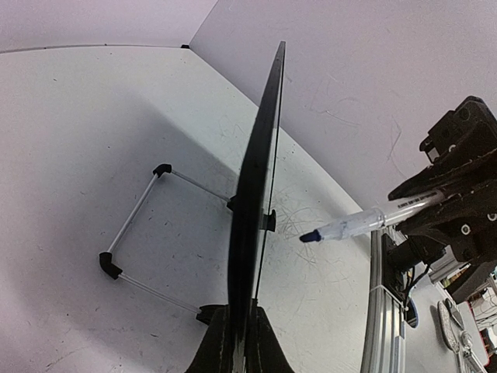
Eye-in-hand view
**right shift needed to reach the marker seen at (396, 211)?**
yes

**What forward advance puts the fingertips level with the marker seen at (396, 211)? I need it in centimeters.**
1.8

